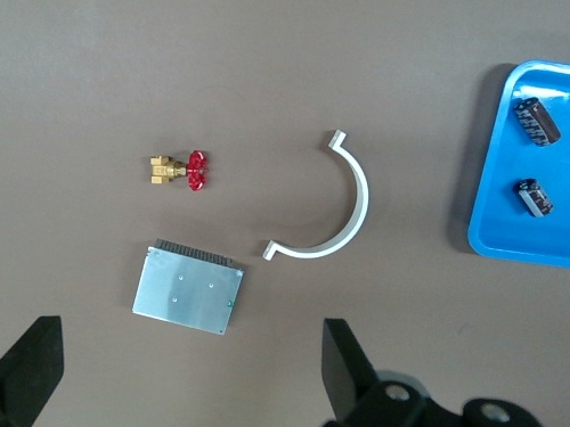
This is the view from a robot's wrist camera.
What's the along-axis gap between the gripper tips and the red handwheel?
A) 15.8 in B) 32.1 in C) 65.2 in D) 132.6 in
A) 15.8 in

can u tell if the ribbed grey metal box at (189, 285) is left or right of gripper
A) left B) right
A) left

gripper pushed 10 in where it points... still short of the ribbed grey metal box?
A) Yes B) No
A) Yes

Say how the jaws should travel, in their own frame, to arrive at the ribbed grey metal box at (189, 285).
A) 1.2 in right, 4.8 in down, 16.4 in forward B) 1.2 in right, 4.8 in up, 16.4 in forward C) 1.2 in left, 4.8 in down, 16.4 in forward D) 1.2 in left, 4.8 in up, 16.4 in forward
C) 1.2 in left, 4.8 in down, 16.4 in forward

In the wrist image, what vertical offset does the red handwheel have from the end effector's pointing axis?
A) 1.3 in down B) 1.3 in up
B) 1.3 in up

